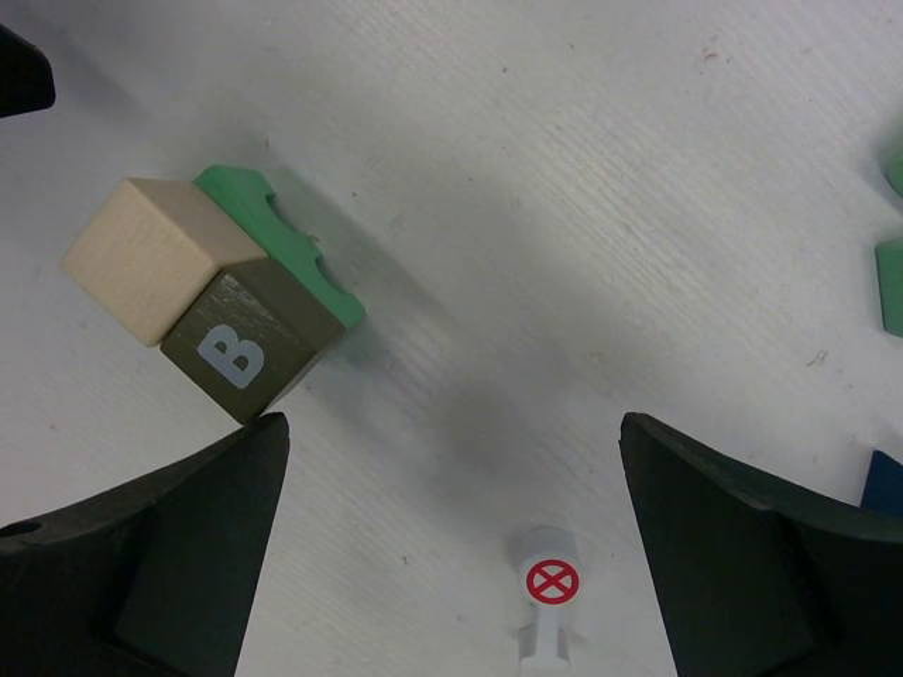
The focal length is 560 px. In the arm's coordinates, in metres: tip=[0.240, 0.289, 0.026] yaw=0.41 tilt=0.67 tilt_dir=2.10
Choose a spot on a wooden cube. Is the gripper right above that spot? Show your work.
Wooden cube: at (147, 254)
Going straight down, the gripper lands at: (470, 373)
Offset right in the image ~ -0.072 m
Offset up in the image ~ 0.042 m
Image right, in the arm's axes = (cos(yaw), sin(yaw)) = (cos(0.41), sin(0.41)) = (0.917, 0.399)
Image up, in the arm's axes = (-sin(yaw), cos(yaw)) = (-0.399, 0.917)
Move = offset right * image right + offset up * image up = -0.072 * (0.917, 0.399) + 0.042 * (-0.399, 0.917) = (-0.083, 0.010) m
Goal = tip + move = (0.240, 0.289) + (-0.083, 0.010) = (0.157, 0.299) m
Length of the move = sqrt((-0.083)**2 + 0.010**2) = 0.084 m
Lined up (within 0.02 m)? 0.084 >= 0.02, so no
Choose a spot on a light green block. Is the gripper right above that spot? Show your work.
Light green block: at (289, 246)
Going straight down, the gripper lands at: (470, 373)
Offset right in the image ~ -0.053 m
Offset up in the image ~ 0.044 m
Image right, in the arm's axes = (cos(yaw), sin(yaw)) = (cos(0.41), sin(0.41)) = (0.917, 0.399)
Image up, in the arm's axes = (-sin(yaw), cos(yaw)) = (-0.399, 0.917)
Move = offset right * image right + offset up * image up = -0.053 * (0.917, 0.399) + 0.044 * (-0.399, 0.917) = (-0.066, 0.019) m
Goal = tip + move = (0.240, 0.289) + (-0.066, 0.019) = (0.174, 0.308) m
Length of the move = sqrt((-0.066)**2 + 0.019**2) = 0.069 m
Lined up (within 0.02 m)? 0.069 >= 0.02, so no
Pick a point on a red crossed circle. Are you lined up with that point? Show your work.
Red crossed circle: at (546, 586)
Going straight down, the gripper lands at: (470, 373)
Offset right in the image ~ 0.028 m
Offset up in the image ~ -0.071 m
Image right, in the arm's axes = (cos(yaw), sin(yaw)) = (cos(0.41), sin(0.41)) = (0.917, 0.399)
Image up, in the arm's axes = (-sin(yaw), cos(yaw)) = (-0.399, 0.917)
Move = offset right * image right + offset up * image up = 0.028 * (0.917, 0.399) + (-0.071) * (-0.399, 0.917) = (0.054, -0.054) m
Goal = tip + move = (0.240, 0.289) + (0.054, -0.054) = (0.294, 0.235) m
Length of the move = sqrt(0.054**2 + (-0.054)**2) = 0.076 m
Lined up (within 0.02 m)? 0.076 >= 0.02, so no
